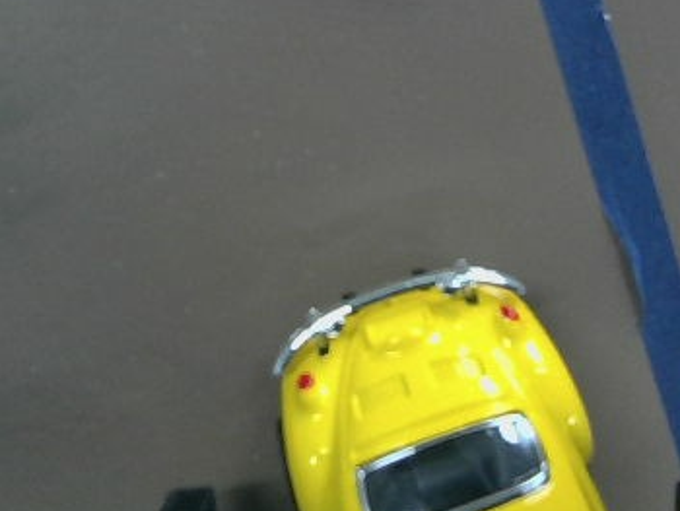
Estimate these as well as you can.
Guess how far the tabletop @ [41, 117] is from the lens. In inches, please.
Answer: 5.6 in
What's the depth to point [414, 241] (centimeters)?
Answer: 15.0 cm
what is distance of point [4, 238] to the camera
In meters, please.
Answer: 0.147 m
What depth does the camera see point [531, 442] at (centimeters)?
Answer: 12.5 cm
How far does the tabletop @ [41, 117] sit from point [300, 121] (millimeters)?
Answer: 41 mm
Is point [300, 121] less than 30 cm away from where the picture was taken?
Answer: yes
